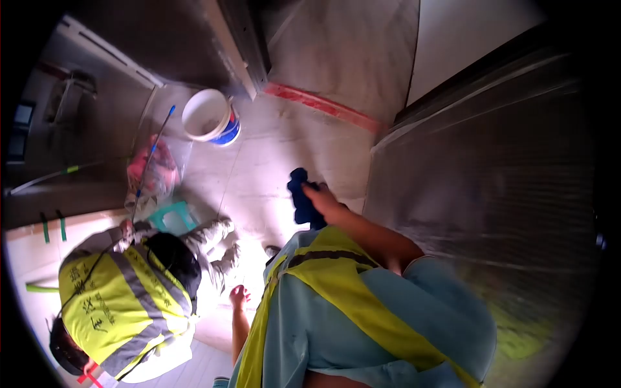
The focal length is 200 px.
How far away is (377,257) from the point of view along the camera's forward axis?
0.405 meters

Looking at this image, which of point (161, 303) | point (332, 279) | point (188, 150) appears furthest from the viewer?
point (188, 150)

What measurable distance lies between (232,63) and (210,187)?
833 mm

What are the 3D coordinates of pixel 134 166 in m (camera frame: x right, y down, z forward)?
(-1.177, -0.217, 0.970)

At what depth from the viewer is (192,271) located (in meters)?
0.543

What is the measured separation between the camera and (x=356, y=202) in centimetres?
135.6

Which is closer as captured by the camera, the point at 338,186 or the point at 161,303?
the point at 161,303

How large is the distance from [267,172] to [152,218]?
31.13 inches

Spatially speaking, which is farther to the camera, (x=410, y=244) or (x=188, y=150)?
(x=188, y=150)

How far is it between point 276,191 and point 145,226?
2.791 ft

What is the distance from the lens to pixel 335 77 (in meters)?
1.233

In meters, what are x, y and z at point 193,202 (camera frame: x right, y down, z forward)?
(-0.819, 0.029, 1.279)

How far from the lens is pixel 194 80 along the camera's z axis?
1110mm

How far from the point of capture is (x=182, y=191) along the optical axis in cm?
126.8

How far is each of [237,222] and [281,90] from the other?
960 mm

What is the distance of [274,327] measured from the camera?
0.261m

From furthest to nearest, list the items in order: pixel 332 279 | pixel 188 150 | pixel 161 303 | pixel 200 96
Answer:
pixel 188 150, pixel 200 96, pixel 161 303, pixel 332 279

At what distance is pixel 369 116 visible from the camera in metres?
1.256

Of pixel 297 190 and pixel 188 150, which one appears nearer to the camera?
pixel 297 190

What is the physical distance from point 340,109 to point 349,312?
51.24 inches

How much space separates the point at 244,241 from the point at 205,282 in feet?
1.505

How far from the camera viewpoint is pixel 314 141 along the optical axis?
128.5 centimetres

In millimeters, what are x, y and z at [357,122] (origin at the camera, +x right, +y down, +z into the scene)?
(337, -499, 1215)
